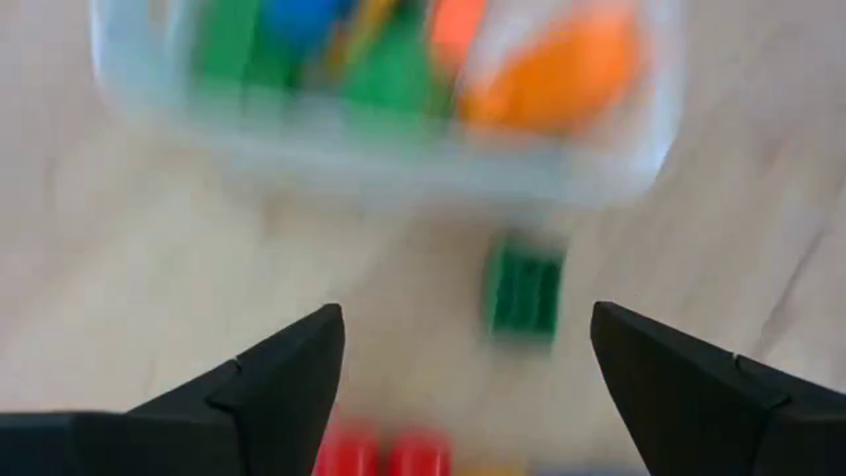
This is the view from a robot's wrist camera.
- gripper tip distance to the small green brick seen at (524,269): 10 cm
